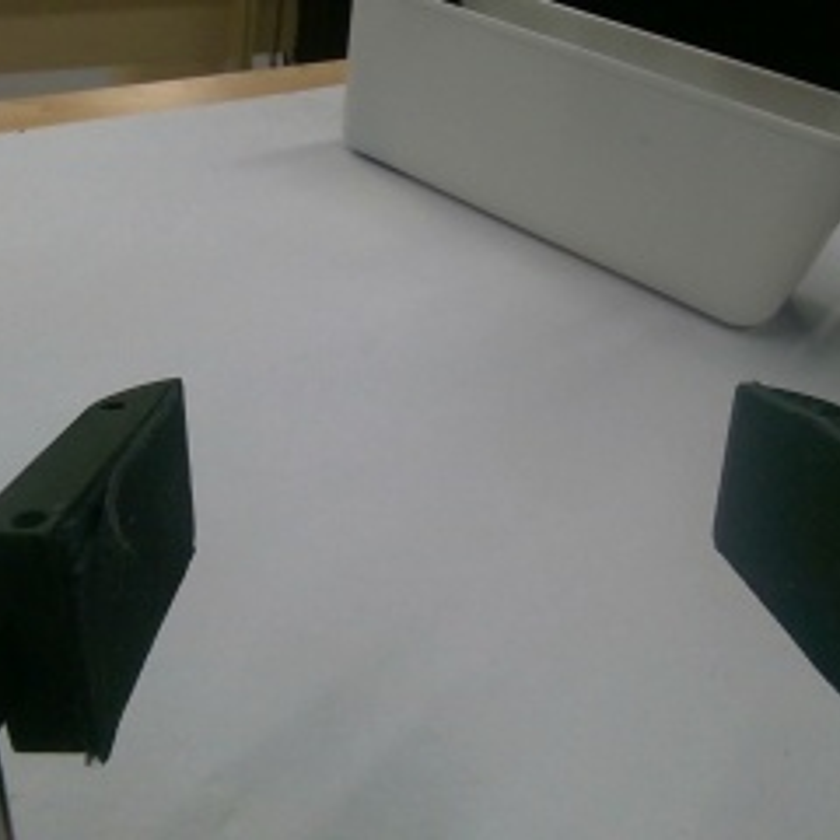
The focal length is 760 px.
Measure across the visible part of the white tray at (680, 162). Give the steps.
Real size ≈ 25.8 cm
Edges: (350, 63), (835, 225)
Apparent size = √((835 - 350)² + (225 - 63)²) = 511 px
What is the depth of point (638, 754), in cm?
18.1
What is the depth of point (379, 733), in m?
0.174
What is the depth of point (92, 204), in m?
0.349
